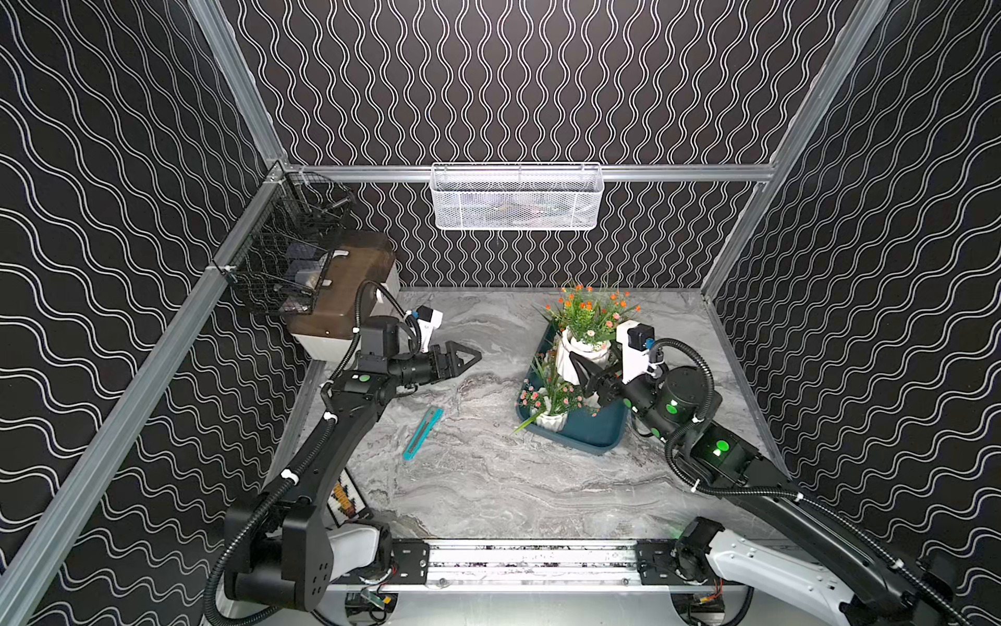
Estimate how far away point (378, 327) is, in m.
0.622
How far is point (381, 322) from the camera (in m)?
0.645
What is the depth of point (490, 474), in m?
0.870
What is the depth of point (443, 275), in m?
1.234
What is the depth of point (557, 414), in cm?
87.4
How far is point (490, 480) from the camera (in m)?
0.863
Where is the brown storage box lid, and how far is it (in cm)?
(342, 305), 92.6 cm
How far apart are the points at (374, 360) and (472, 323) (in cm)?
52.8
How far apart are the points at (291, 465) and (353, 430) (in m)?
0.086
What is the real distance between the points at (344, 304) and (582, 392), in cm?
60.3
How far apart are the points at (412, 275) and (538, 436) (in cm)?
64.6
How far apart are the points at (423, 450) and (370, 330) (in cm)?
39.2
